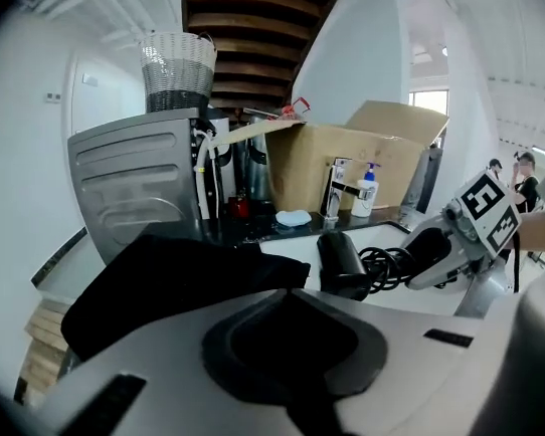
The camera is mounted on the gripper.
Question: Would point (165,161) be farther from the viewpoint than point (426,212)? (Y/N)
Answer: N

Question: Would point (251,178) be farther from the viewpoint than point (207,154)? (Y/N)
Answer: Y

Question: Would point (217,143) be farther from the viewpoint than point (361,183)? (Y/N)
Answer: N

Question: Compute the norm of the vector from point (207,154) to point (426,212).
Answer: roughly 1854 mm

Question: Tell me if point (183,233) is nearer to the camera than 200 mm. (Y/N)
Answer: N

